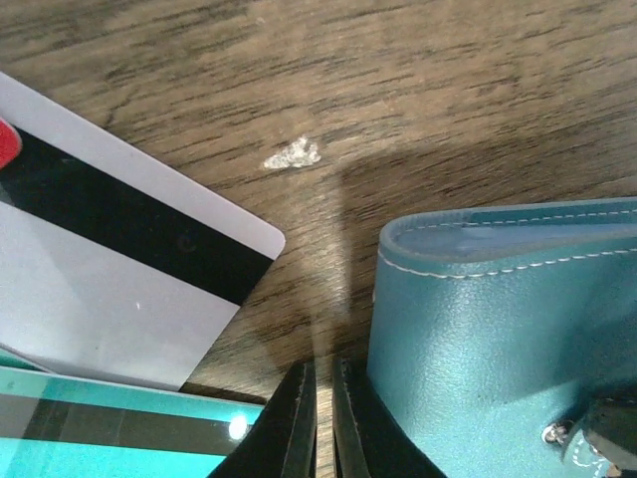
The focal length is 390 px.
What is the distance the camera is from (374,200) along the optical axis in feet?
0.254

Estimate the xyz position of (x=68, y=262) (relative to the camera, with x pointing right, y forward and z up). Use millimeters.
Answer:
(-45, 69, -4)

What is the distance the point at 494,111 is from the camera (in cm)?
7.4

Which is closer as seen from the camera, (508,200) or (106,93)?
(106,93)

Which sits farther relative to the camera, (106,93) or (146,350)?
(146,350)

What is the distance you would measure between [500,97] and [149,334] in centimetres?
8.3

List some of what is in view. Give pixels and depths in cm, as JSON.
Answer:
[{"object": "teal card", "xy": [90, 428], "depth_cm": 8.6}, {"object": "holder", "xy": [498, 339], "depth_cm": 7.4}]

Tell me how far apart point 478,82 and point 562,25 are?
0.018 meters

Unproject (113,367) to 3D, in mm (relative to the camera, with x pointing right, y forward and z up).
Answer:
(-44, 81, -26)

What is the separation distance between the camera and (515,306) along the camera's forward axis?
0.233 feet

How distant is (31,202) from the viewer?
0.063m

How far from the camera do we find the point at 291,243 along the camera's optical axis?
0.078 meters

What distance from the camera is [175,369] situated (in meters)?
0.085

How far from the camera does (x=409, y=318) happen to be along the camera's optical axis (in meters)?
0.071

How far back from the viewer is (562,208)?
0.082 metres

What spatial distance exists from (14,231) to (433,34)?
0.255ft

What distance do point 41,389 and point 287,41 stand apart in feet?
0.272

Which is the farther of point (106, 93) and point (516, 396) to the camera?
point (516, 396)
